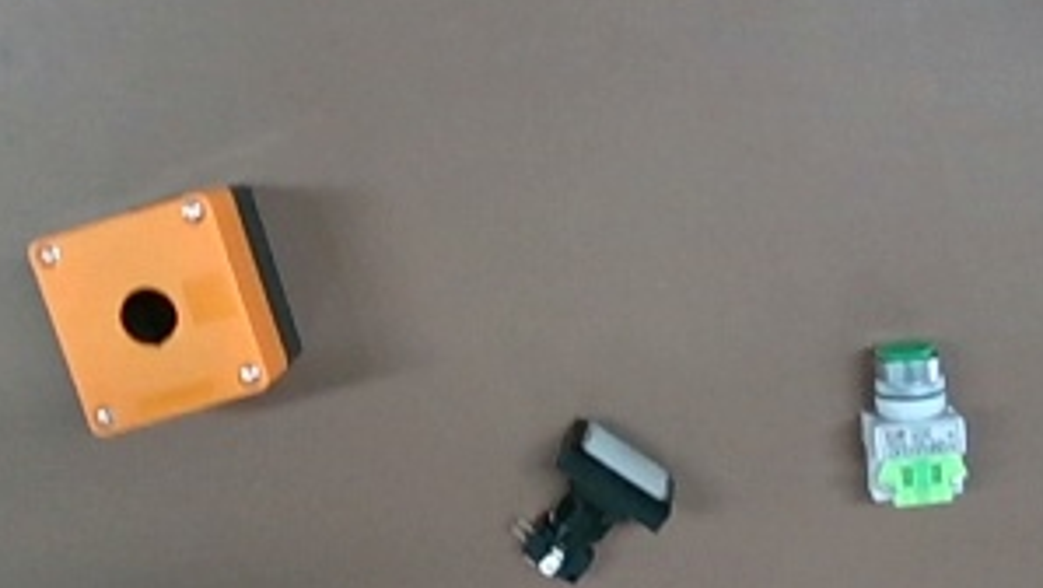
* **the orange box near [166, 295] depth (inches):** 20
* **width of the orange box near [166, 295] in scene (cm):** 9
